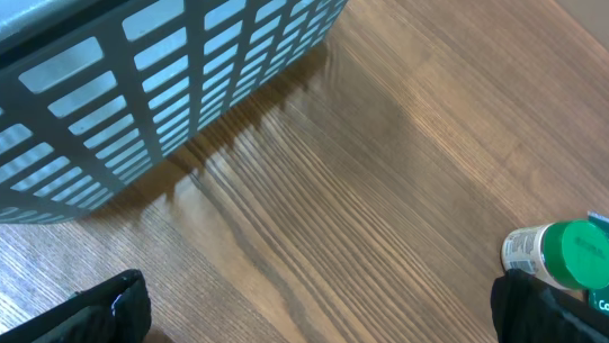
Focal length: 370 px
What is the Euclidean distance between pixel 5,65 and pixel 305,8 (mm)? 189 mm
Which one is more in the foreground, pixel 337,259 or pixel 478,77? Pixel 337,259
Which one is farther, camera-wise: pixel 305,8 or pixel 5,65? Pixel 305,8
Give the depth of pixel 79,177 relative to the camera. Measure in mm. 229 mm
